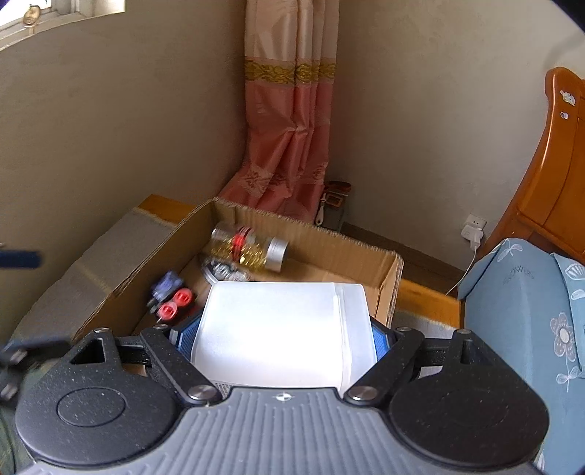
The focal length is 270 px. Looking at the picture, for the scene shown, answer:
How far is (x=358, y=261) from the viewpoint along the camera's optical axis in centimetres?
31.2

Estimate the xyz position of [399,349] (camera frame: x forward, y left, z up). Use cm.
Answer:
(7.5, -3.6, -3.1)

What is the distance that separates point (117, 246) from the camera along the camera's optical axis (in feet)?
1.19

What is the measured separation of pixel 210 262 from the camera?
328mm

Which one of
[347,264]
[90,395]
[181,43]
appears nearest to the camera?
[90,395]

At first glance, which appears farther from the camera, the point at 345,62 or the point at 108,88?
the point at 345,62

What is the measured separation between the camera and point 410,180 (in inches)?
35.67

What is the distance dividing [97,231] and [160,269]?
10.59 inches

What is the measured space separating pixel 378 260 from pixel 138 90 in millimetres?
496

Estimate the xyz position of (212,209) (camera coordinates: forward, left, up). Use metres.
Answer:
(0.346, 0.093, 0.053)

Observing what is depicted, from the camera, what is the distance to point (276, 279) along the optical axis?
331mm

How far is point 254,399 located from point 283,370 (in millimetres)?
40

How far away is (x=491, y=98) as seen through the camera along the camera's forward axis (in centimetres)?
56.7

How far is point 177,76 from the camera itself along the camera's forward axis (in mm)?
455

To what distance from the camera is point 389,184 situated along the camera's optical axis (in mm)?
957

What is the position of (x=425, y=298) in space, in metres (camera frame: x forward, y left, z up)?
(0.336, -0.197, -0.066)

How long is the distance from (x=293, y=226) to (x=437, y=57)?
2.560 ft

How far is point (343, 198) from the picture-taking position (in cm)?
100.5

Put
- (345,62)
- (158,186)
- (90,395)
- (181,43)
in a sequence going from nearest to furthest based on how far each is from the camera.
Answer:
1. (90,395)
2. (181,43)
3. (158,186)
4. (345,62)

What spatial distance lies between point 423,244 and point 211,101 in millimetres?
963

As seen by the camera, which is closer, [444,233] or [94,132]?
[94,132]

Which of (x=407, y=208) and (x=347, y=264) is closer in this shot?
(x=347, y=264)

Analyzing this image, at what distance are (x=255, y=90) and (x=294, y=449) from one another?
73.1cm
